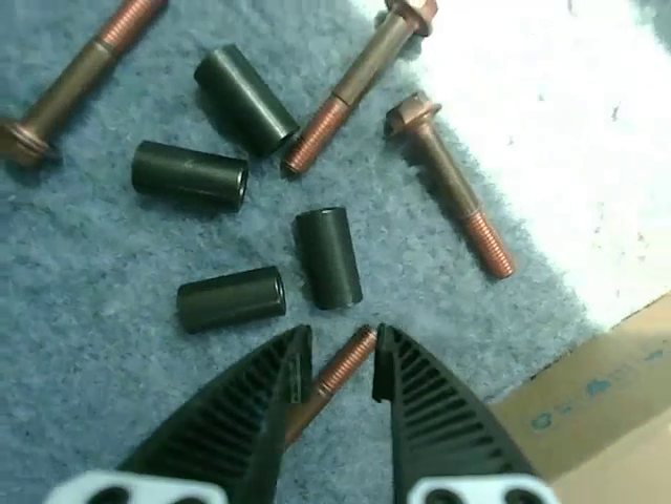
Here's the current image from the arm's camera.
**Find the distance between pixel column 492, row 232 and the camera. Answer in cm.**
17.4 cm

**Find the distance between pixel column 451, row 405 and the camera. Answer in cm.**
9.5 cm

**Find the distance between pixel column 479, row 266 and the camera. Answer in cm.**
18.2 cm

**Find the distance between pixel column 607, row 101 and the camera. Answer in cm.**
18.2 cm

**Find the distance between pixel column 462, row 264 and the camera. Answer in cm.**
18.1 cm

